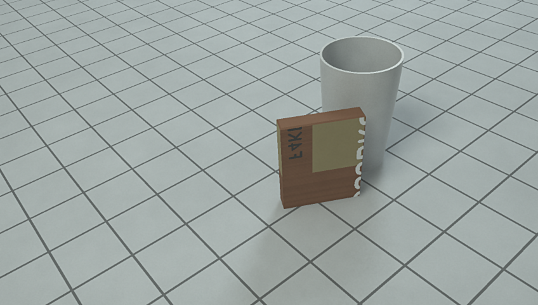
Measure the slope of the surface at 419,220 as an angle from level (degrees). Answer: ~0 deg
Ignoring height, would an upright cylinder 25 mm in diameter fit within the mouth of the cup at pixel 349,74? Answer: yep
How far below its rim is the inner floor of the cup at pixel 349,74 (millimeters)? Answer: ~71 mm
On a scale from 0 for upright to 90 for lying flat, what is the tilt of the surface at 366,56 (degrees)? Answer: ~3 deg
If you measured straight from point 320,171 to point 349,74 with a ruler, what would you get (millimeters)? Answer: ~61 mm
